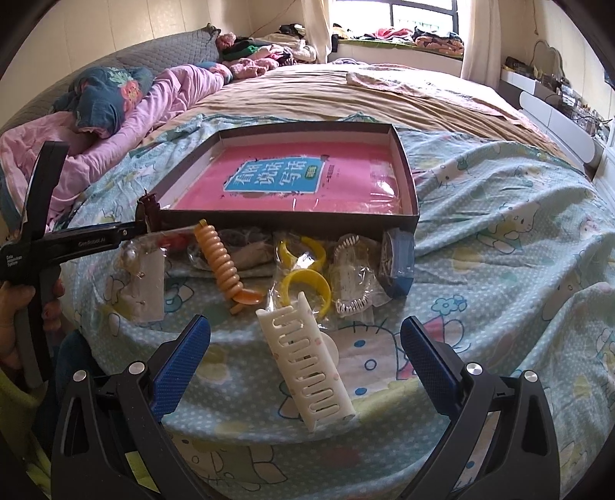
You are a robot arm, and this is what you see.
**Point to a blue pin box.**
(398, 262)

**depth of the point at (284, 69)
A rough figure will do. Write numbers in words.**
One hundred twenty-seven centimetres

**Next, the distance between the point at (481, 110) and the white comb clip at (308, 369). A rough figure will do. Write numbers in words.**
Eighty-seven centimetres

